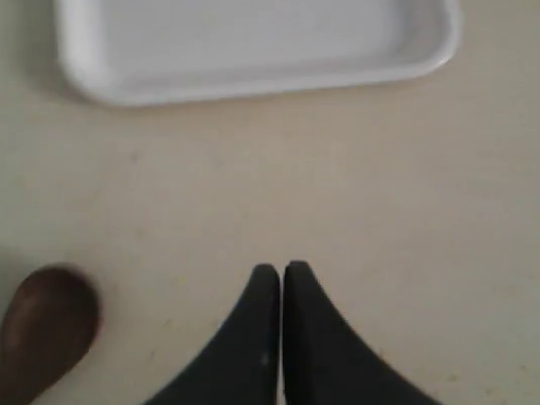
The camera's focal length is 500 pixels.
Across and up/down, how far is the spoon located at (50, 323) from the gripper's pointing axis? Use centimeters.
Left 9.3 centimeters, down 6.0 centimeters

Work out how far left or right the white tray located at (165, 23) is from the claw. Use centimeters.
Left 5.6 centimeters

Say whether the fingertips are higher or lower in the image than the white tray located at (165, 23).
Lower

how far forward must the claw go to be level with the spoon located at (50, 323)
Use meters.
Around 0.070 meters

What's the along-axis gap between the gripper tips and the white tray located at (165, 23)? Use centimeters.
Around 16.2 centimeters

